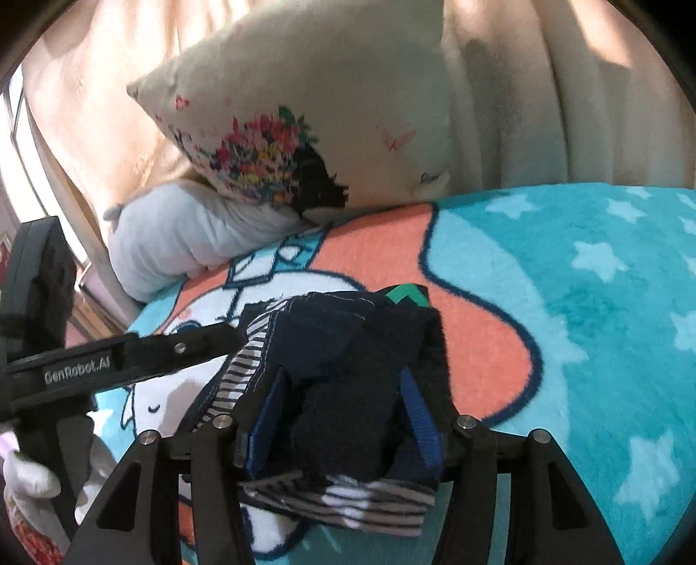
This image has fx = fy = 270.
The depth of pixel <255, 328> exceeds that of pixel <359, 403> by 6.8 centimeters.
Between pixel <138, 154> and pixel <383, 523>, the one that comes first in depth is pixel <383, 523>.
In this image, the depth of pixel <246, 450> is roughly 6.5 centimeters.
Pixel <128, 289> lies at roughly 42.4 centimeters from the camera.
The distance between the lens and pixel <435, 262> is 21.9 centimeters.
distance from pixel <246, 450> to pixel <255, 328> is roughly 11.9 centimeters
